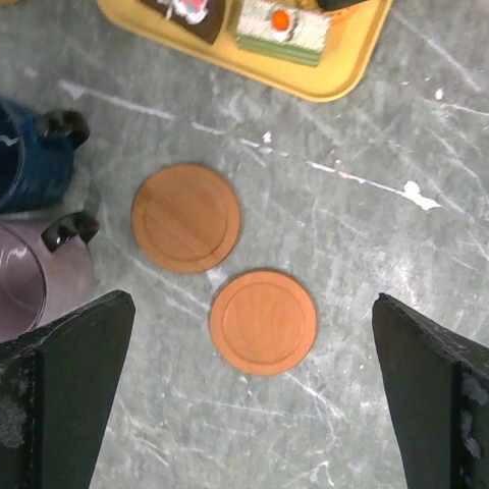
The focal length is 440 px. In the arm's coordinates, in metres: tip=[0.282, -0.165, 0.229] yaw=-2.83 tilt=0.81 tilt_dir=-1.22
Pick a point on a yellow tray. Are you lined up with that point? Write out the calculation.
Yellow tray: pixel (321, 84)
Spot straight below the gripper: (272, 248)
Offset right in the image ~ 0.038 m
Offset up in the image ~ 0.134 m
Image right, in the arm's axes = (cos(yaw), sin(yaw)) = (cos(-2.83), sin(-2.83)) = (-0.952, -0.307)
Image up, in the arm's axes = (-sin(yaw), cos(yaw)) = (0.307, -0.952)
Move = offset right * image right + offset up * image up = 0.038 * (-0.952, -0.307) + 0.134 * (0.307, -0.952) = (0.005, -0.139) m
Target = tip + move = (0.282, -0.165) + (0.005, -0.139) = (0.287, -0.304) m
Length of the move = sqrt(0.005**2 + (-0.139)**2) = 0.139 m
Lined up (within 0.02 m)? 0.139 >= 0.02, so no
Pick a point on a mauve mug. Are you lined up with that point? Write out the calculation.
Mauve mug: pixel (3, 277)
Spot straight below the gripper: (272, 248)
Offset right in the image ~ -0.223 m
Offset up in the image ~ -0.026 m
Image right, in the arm's axes = (cos(yaw), sin(yaw)) = (cos(-2.83), sin(-2.83)) = (-0.952, -0.307)
Image up, in the arm's axes = (-sin(yaw), cos(yaw)) = (0.307, -0.952)
Move = offset right * image right + offset up * image up = -0.223 * (-0.952, -0.307) + (-0.026) * (0.307, -0.952) = (0.204, 0.093) m
Target = tip + move = (0.282, -0.165) + (0.204, 0.093) = (0.486, -0.072) m
Length of the move = sqrt(0.204**2 + 0.093**2) = 0.224 m
Lined up (within 0.02 m)? 0.224 >= 0.02, so no
